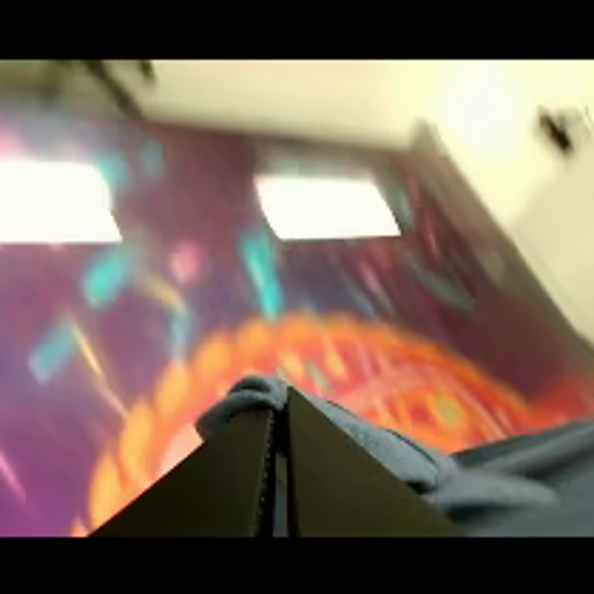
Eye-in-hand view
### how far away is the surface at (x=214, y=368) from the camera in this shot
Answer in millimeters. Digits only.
775

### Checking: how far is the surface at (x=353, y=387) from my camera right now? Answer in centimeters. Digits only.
86.8

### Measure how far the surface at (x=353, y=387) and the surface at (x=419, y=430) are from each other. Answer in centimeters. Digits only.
10.1

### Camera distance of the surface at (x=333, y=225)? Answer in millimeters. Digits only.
1088

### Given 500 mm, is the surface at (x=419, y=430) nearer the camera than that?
no

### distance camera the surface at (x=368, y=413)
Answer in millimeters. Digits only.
850

